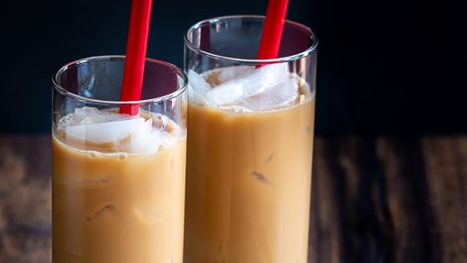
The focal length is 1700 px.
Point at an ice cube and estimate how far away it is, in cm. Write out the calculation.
Position in the image: (246, 84)
Edge pixels: (205, 100), (287, 67)
Span in pixels = sqrt((287 - 205)^2 + (100 - 67)^2) = 88 px
Actual span ≈ 4.2 cm
Depth = focal length * actual span / span in pixels = 1700 * 4.2 / 88 = 81.1 cm
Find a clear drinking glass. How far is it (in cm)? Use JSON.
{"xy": [116, 237], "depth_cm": 78.0}
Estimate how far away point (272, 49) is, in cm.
82.0
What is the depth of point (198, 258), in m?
0.85
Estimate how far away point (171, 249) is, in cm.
79.9
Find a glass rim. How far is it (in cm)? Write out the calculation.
Position in the image: (118, 101)
Edge pixels: (51, 79), (186, 85)
Span in pixels = sqrt((186 - 51)^2 + (85 - 79)^2) = 135 px
Actual span ≈ 6.2 cm
Depth = focal length * actual span / span in pixels = 1700 * 6.2 / 135 = 78.1 cm
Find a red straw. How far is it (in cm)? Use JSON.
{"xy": [138, 38], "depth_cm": 76.0}
